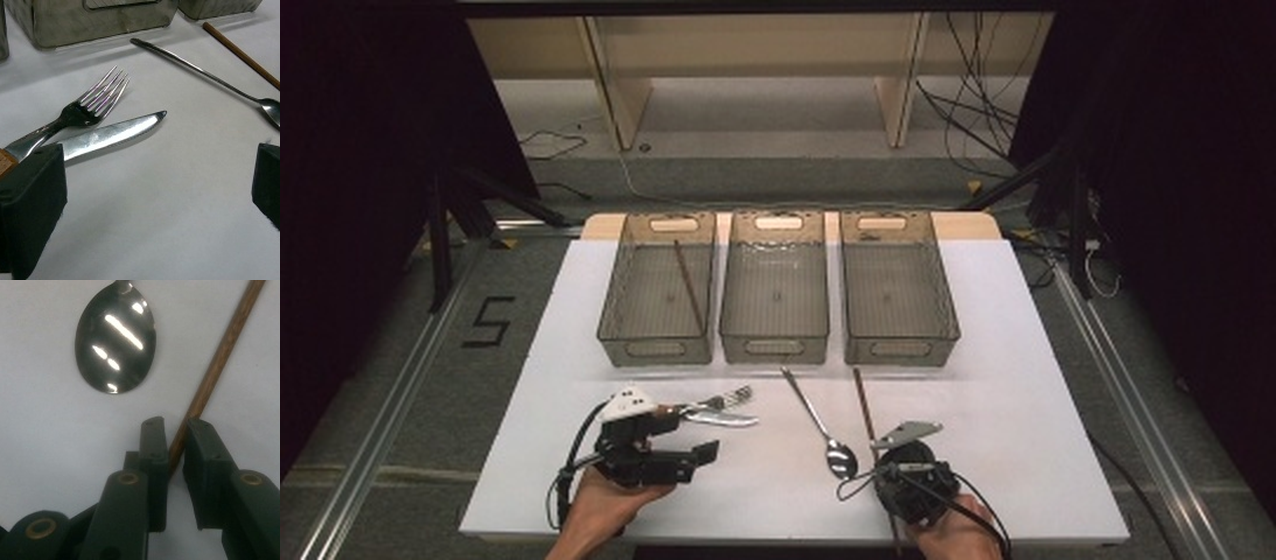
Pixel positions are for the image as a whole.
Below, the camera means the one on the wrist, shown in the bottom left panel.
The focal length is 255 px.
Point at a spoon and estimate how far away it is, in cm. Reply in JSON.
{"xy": [116, 343], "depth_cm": 11.6}
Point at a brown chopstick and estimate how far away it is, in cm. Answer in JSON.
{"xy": [219, 355], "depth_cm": 11.9}
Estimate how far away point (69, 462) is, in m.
0.110
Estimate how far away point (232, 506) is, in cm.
6.2
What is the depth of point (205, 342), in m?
0.122
